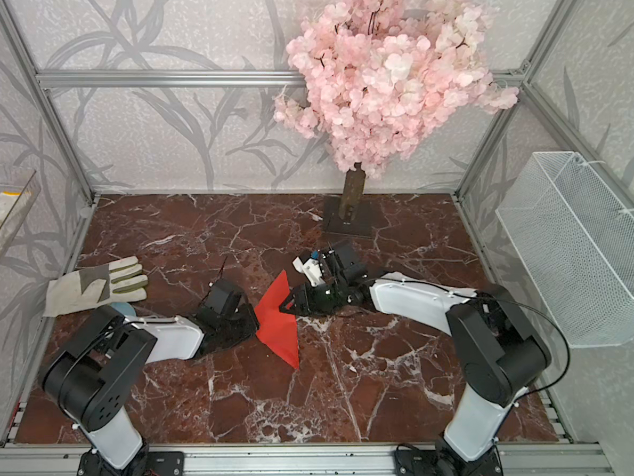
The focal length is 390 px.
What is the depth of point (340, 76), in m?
0.748
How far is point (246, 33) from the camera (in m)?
0.908
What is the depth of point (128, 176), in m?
1.232
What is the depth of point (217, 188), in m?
1.274
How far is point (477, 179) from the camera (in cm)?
119.3
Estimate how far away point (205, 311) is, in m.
0.757
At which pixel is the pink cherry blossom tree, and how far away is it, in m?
(383, 75), 0.610 m
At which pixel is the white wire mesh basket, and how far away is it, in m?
(598, 271), 0.635 m
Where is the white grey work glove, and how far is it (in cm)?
(122, 280), 101.9 cm
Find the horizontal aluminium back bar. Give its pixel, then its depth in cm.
(50, 79), 95.4 cm
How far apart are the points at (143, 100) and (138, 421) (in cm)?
76.9
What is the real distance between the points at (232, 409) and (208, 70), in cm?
78.6
